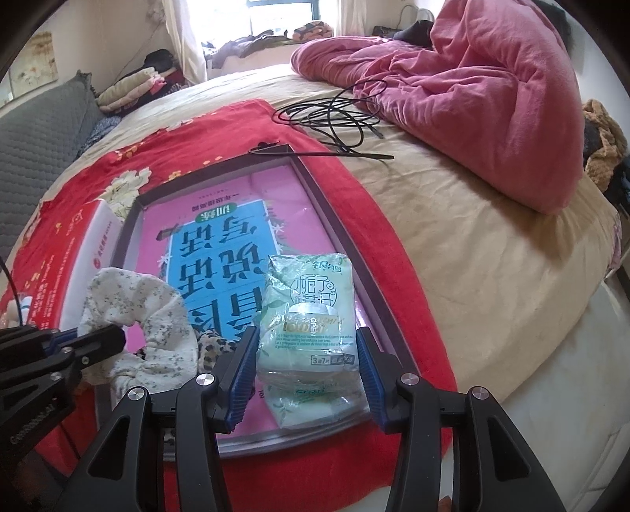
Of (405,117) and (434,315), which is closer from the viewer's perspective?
(434,315)

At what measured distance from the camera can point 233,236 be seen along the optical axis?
234mm

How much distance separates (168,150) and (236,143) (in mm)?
183

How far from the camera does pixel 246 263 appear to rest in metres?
0.211

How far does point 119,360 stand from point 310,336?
129mm

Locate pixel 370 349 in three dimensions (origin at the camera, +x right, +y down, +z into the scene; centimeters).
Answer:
(2.6, 3.5, 9.9)

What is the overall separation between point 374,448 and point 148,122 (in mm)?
1190

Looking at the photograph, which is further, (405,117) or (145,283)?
(405,117)

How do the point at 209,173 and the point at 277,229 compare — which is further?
the point at 209,173

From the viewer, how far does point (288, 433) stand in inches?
4.62

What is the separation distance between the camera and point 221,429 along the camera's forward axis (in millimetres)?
63

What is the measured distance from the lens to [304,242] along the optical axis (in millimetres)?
221

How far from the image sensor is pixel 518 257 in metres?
0.198

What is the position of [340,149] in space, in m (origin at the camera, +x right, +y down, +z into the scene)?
(0.046, -0.183, 0.338)

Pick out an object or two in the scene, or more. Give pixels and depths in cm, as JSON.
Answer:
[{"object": "shallow grey tray", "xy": [326, 219], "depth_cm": 22.0}, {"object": "leopard-print scrunchie", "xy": [214, 347], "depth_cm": 14.8}, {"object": "white floral scrunchie", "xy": [157, 316], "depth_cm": 13.3}, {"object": "pale green tissue pack", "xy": [312, 300], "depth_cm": 12.4}]

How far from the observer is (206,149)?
1.283ft

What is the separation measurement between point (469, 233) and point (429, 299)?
106 mm

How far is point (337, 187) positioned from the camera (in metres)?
0.247
